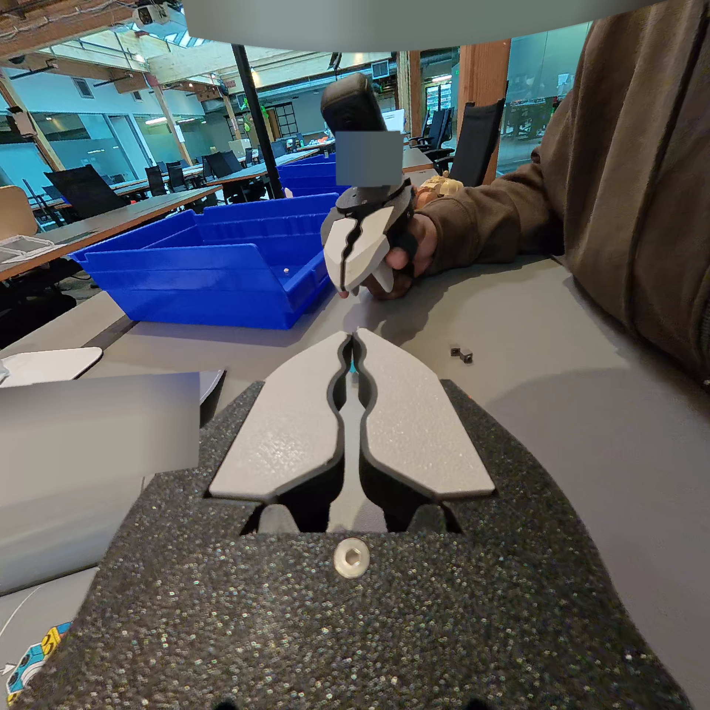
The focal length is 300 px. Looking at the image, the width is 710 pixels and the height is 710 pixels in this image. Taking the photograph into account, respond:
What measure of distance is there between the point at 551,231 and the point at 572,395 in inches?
10.47

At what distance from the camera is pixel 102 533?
0.157 meters

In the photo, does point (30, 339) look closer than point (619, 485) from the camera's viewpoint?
No

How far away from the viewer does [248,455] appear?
72mm

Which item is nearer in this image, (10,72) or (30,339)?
(30,339)

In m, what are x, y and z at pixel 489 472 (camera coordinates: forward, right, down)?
(0.068, 0.031, 0.027)

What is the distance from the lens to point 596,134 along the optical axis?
10.19 inches

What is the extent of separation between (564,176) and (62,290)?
4708 mm

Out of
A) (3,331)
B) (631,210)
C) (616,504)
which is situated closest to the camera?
(616,504)

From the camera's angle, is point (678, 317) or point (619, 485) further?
point (678, 317)

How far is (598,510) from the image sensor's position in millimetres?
152

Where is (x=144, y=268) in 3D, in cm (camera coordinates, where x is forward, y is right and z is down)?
(34.0, -24.1, -9.9)

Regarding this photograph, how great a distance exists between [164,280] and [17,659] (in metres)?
0.319

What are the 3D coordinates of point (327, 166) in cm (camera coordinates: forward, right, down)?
(76.6, -7.0, -48.4)

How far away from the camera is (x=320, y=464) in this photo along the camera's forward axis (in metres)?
0.070

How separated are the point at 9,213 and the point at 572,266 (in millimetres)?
2208

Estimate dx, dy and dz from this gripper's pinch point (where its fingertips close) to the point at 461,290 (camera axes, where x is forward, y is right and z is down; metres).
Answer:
(0.210, 0.127, -0.067)

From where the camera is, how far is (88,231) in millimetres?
1764

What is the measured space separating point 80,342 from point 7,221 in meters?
1.711

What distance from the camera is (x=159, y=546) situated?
0.055 m

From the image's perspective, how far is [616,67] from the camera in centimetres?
23.3

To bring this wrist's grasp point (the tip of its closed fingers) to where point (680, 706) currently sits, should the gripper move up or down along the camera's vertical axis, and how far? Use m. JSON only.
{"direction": "down", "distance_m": 0.055}

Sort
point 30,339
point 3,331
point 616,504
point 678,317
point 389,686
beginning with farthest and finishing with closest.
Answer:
point 3,331, point 30,339, point 678,317, point 616,504, point 389,686

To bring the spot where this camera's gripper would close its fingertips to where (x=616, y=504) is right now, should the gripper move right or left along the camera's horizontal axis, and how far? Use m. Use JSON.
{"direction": "right", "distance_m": 0.136}

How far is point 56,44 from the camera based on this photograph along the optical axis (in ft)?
14.173

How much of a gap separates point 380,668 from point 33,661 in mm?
178

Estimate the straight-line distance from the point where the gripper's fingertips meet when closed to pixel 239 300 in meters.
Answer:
0.230
